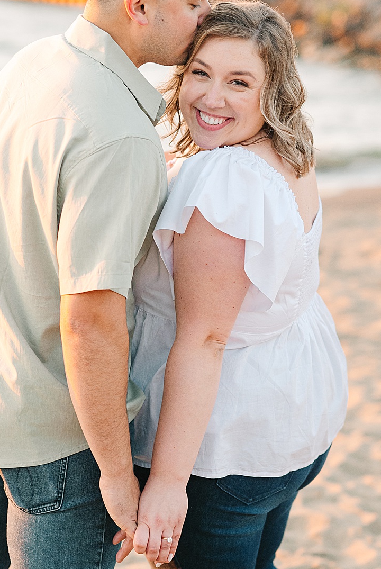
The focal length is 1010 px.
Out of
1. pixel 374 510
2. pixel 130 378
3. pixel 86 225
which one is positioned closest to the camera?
pixel 86 225

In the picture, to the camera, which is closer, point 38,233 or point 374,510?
point 38,233

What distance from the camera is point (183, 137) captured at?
2.25 m

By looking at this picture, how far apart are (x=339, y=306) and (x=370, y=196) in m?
5.20

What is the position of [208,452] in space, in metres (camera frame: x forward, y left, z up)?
(2.04, -0.04, -0.34)

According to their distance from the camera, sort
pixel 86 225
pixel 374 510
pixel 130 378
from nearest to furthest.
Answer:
pixel 86 225 < pixel 130 378 < pixel 374 510

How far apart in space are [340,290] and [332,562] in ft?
12.0

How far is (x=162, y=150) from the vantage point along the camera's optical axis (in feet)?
6.15

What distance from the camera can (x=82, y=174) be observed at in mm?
1777

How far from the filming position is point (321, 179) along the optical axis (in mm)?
13168

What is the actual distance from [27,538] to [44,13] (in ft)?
129

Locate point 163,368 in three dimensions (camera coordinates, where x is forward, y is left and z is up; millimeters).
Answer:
(2087, 57, -174)

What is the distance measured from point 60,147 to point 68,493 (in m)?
0.67

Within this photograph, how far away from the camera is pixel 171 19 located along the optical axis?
6.44ft

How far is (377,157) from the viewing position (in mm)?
14734

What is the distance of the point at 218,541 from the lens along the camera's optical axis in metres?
2.09

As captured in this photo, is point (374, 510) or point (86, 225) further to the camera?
point (374, 510)

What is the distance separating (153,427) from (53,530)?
30 cm

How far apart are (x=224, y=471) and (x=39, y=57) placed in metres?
0.89

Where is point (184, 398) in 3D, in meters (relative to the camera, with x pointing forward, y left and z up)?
(1.93, 0.01, -0.22)

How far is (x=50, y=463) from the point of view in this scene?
193 cm

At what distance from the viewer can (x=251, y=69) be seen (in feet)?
6.66

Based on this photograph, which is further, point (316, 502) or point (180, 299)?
point (316, 502)
